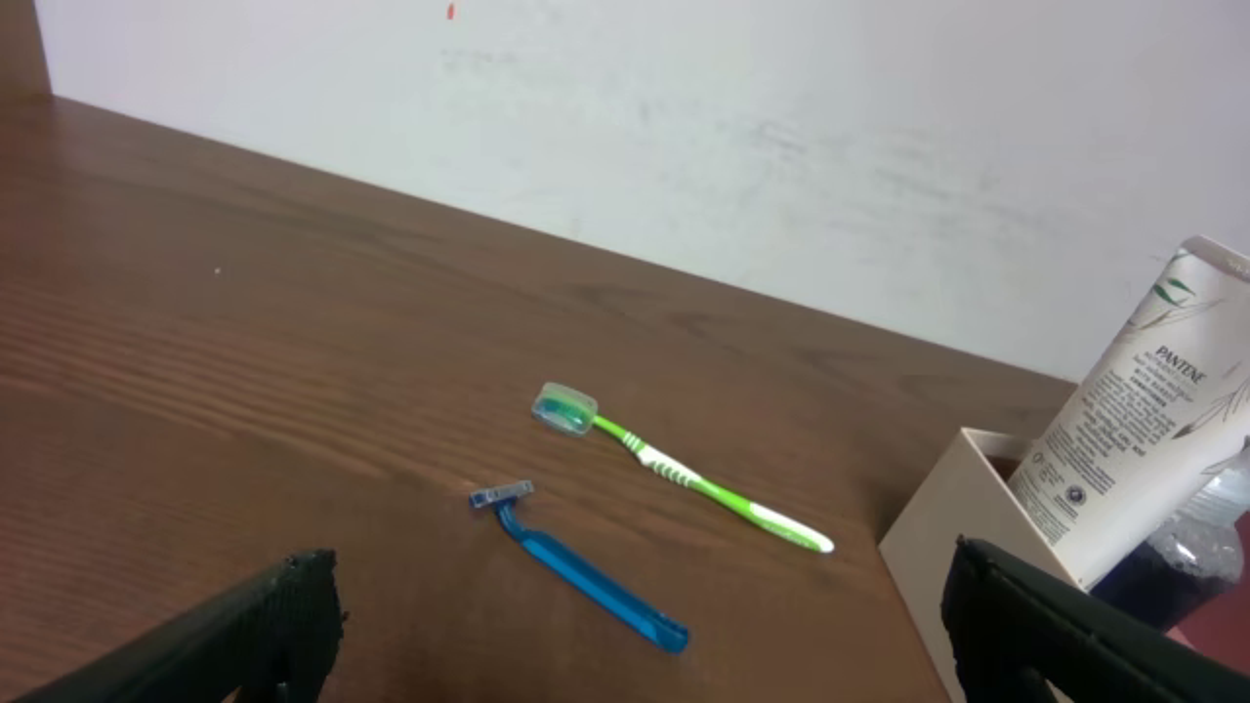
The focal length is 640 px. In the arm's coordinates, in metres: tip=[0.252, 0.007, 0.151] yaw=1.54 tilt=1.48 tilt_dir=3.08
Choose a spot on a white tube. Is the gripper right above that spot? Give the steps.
White tube: at (1153, 422)
Spot straight below the gripper: below the picture
Error right in the picture: about 0.209 m
Error up in the picture: about 0.125 m
Picture right, in the arm's axes = (cos(yaw), sin(yaw)) = (cos(1.54), sin(1.54)) = (0.031, 1.000)
Picture up, in the arm's axes = (-sin(yaw), cos(yaw)) = (-1.000, 0.031)
Move = error right * picture right + error up * picture up = 0.209 * (0.031, 1.000) + 0.125 * (-1.000, 0.031) = (-0.119, 0.213) m
Target = tip + move = (0.252, 0.007) + (-0.119, 0.213) = (0.133, 0.220) m
Length of the move = sqrt((-0.119)^2 + 0.213^2) = 0.244 m
Lined up (within 0.02 m)? 0.244 >= 0.02, so no
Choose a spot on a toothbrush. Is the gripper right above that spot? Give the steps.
Toothbrush: at (567, 409)
Spot straight below the gripper: below the picture
Error right in the picture: about 0.008 m
Error up in the picture: about 0.239 m
Picture right, in the arm's axes = (cos(yaw), sin(yaw)) = (cos(1.54), sin(1.54)) = (0.031, 1.000)
Picture up, in the arm's axes = (-sin(yaw), cos(yaw)) = (-1.000, 0.031)
Move = error right * picture right + error up * picture up = 0.008 * (0.031, 1.000) + 0.239 * (-1.000, 0.031) = (-0.239, 0.015) m
Target = tip + move = (0.252, 0.007) + (-0.239, 0.015) = (0.013, 0.022) m
Length of the move = sqrt((-0.239)^2 + 0.015^2) = 0.239 m
Lined up (within 0.02 m)? 0.239 >= 0.02, so no
